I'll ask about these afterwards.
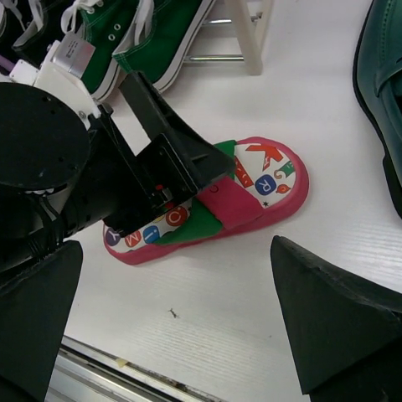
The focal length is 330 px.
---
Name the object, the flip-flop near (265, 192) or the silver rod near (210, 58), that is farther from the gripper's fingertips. silver rod
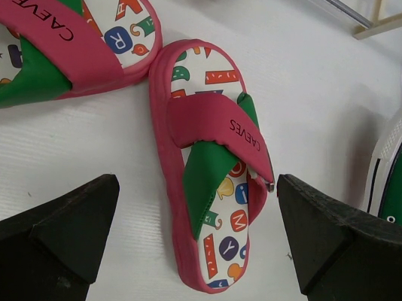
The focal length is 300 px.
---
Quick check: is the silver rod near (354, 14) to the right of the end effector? Yes
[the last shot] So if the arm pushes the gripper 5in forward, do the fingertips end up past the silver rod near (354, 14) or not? No
